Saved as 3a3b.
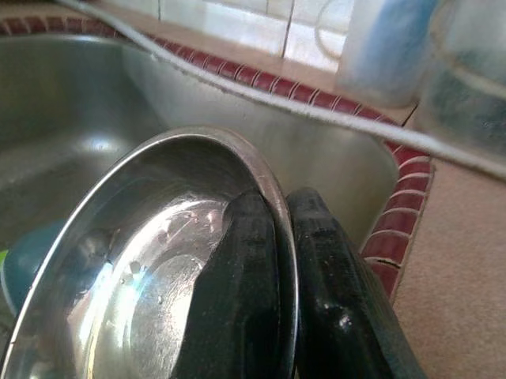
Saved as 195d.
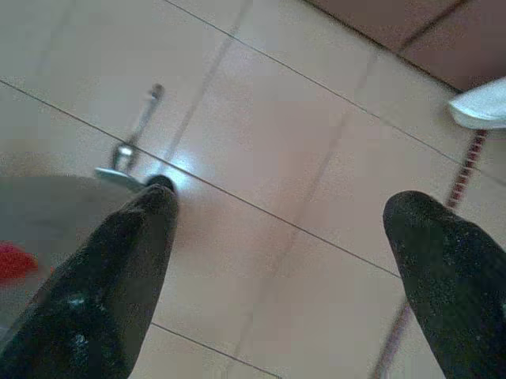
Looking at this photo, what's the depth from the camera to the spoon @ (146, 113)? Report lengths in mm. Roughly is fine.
Around 624 millimetres
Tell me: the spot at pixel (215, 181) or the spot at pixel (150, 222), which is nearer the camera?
The spot at pixel (150, 222)
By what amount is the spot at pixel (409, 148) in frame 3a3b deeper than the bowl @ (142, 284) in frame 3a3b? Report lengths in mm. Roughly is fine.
Around 25 millimetres
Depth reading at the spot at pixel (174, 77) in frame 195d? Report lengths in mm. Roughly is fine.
Around 632 millimetres
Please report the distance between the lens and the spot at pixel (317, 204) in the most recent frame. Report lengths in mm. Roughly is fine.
Around 679 millimetres
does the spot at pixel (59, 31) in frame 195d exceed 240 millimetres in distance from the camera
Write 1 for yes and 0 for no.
1
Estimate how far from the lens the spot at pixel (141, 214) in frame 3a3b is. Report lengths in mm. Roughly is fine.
Around 170 millimetres
